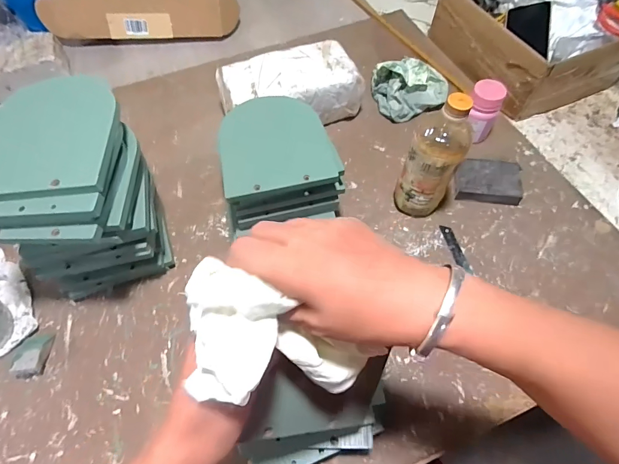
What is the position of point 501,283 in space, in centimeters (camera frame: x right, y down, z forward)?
(28.2, 7.5, 51.8)

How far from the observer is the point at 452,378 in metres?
0.453

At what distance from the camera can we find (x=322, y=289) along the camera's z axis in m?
0.198

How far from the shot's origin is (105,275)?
19.77 inches

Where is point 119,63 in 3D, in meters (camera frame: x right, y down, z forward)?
(-0.437, -0.388, 0.811)

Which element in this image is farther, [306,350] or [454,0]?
[454,0]

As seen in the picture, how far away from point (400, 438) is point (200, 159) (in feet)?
1.761

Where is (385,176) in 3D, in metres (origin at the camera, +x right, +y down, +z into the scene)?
(0.134, -0.098, 0.622)

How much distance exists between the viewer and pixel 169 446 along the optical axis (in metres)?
0.222

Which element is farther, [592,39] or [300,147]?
[592,39]

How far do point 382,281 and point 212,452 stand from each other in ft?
0.506

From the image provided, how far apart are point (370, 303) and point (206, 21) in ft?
2.742

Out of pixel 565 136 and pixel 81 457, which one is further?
pixel 565 136

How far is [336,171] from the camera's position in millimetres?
456

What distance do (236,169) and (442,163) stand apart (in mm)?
265

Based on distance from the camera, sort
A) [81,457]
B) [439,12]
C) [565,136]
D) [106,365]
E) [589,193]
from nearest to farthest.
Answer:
[81,457]
[106,365]
[589,193]
[565,136]
[439,12]

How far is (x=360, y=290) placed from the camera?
7.74 inches

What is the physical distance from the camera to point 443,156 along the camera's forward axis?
17.68 inches

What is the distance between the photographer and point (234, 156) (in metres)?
0.464

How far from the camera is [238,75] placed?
0.600 meters

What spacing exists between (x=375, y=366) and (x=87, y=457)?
36.9 cm

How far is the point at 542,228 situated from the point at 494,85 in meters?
0.247

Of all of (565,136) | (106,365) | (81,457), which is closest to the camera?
(81,457)
